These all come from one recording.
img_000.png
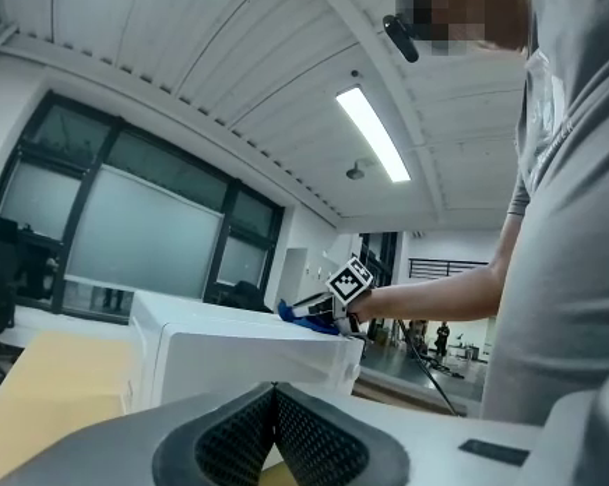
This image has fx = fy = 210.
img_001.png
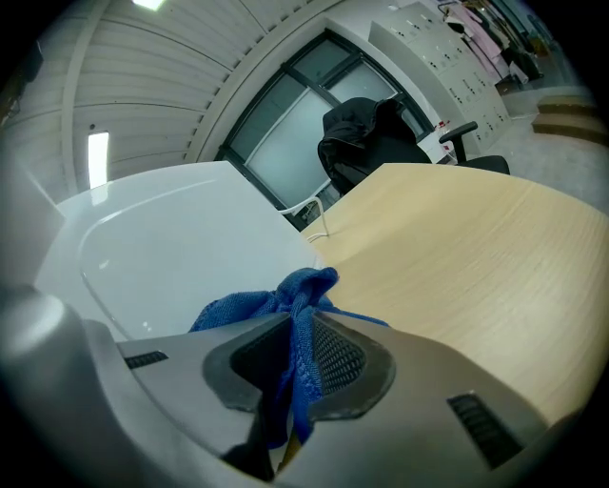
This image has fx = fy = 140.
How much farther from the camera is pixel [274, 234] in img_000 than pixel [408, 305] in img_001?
3.46 meters.
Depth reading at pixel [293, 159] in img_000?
2.96 meters.
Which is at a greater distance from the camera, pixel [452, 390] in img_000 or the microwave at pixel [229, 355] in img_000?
Pixel [452, 390] in img_000.
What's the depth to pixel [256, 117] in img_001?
1.95 meters.
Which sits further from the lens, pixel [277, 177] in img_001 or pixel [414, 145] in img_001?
Pixel [277, 177] in img_001.
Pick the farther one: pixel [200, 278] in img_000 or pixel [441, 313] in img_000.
Pixel [200, 278] in img_000.
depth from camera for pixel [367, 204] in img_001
0.36 meters.
